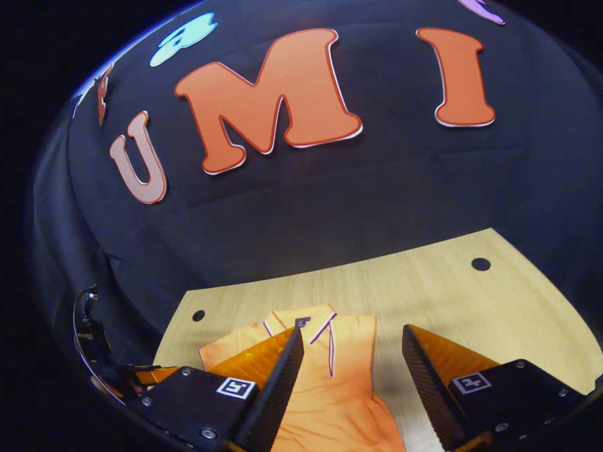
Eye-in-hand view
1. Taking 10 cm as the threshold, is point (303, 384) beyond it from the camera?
Yes
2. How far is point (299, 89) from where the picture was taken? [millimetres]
344 mm
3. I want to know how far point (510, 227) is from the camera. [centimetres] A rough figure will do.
48 cm
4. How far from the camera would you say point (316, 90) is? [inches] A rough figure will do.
14 in
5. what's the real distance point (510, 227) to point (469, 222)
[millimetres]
193 mm
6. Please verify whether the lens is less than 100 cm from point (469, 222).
Yes
